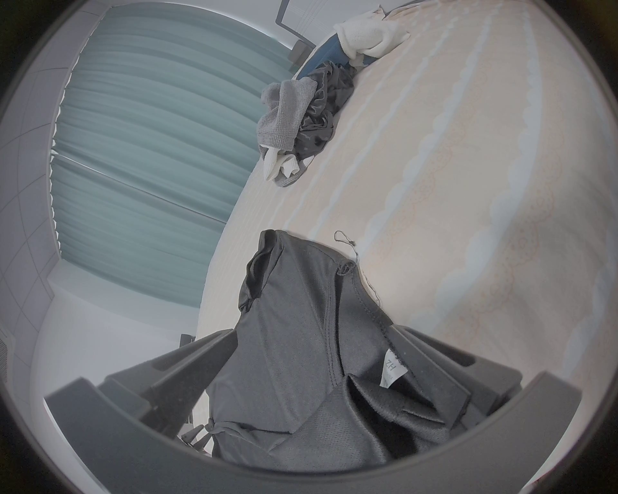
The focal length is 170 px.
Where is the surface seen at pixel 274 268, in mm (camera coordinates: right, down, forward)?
(-53, 32, 252)

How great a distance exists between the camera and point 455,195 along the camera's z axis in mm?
86

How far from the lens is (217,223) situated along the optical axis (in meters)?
1.59

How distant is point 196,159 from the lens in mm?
1185

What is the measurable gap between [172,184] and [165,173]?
0.12 m

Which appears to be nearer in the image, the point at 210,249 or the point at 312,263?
the point at 312,263

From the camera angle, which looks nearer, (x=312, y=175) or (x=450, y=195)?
(x=450, y=195)

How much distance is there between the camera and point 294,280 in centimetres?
20.0

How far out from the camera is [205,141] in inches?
44.77

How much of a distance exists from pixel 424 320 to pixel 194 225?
1919 millimetres

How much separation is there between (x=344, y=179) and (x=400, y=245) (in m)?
0.12

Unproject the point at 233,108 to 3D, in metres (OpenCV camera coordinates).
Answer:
(-0.623, -1.155, 1.061)

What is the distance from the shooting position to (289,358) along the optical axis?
0.16m

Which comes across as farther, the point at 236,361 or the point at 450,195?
the point at 236,361

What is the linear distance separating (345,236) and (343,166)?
103 millimetres

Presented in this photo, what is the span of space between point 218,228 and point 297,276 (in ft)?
5.69

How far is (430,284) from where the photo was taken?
0.09 meters

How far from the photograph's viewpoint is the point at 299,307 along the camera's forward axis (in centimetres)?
17.6

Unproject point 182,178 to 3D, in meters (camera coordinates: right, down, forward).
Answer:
(-1.147, -0.628, 1.229)

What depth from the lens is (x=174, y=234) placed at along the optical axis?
4.877ft

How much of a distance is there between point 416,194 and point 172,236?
6.805 ft

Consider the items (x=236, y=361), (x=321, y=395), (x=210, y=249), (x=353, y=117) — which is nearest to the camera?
(x=321, y=395)

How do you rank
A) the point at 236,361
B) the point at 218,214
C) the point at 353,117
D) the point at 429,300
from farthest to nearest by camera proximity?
the point at 218,214 → the point at 236,361 → the point at 353,117 → the point at 429,300
